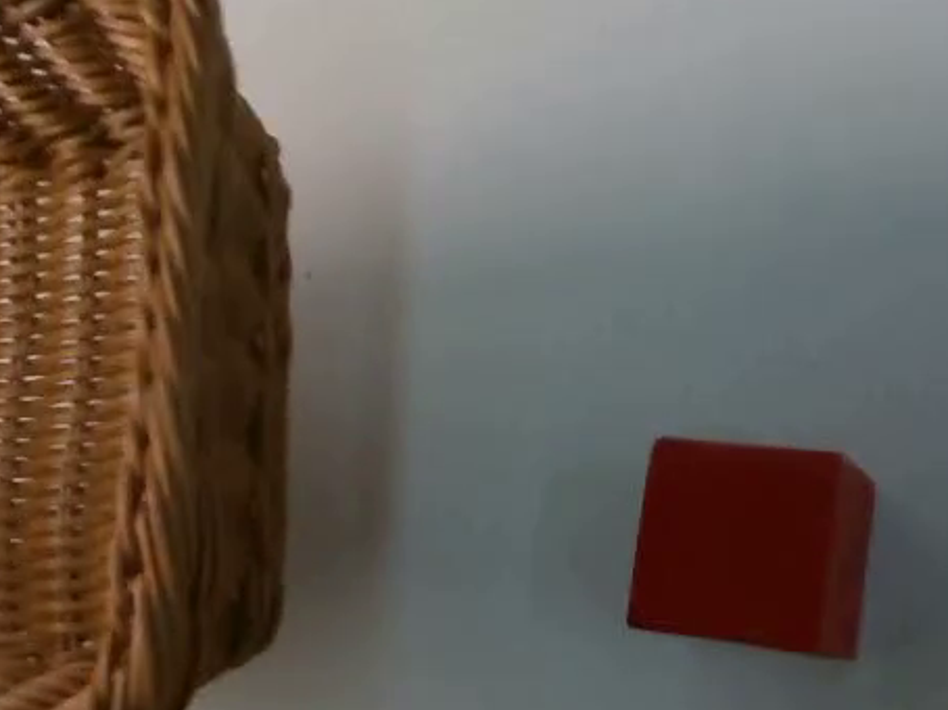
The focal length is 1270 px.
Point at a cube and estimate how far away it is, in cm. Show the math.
Pixel: (752, 546)
Endpoints: (640, 528), (867, 559)
Span in pixels = √((867 - 640)² + (559 - 528)²) = 229 px
Actual span ≈ 6.3 cm
Distance = focal length × actual span / span in pixels = 1270 × 6.3 / 229 = 34.9 cm
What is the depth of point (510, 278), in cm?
42.4
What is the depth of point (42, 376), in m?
0.440
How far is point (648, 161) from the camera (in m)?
0.412
